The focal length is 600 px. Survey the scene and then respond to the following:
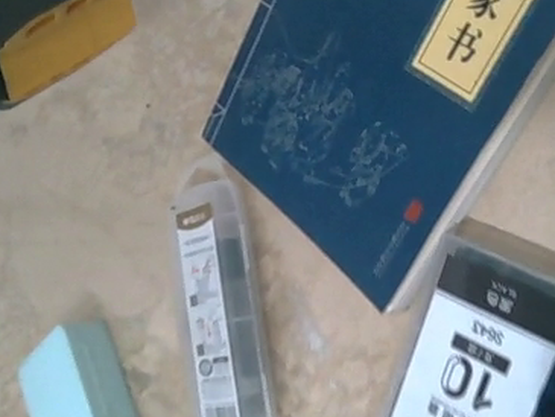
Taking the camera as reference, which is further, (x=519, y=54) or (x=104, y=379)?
(x=104, y=379)

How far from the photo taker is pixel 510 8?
18.2 cm

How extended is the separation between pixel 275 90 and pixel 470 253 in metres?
0.110

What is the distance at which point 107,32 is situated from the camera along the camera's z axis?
0.274 m

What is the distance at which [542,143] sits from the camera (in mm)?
187

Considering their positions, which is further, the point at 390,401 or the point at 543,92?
the point at 390,401

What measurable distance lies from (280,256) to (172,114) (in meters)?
0.104

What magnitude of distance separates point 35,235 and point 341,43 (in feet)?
0.892

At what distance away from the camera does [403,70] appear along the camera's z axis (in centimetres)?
21.1

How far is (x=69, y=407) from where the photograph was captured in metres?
0.332

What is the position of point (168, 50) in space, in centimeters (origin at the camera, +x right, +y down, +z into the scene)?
(-5.6, -8.1, 32.4)

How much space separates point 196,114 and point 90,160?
99mm

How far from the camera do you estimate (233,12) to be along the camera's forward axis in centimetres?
29.0

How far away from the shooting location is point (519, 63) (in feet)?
0.586

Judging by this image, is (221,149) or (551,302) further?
(221,149)

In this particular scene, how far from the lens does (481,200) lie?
20.1 cm

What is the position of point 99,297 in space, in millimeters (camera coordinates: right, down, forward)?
(-103, 52, 362)
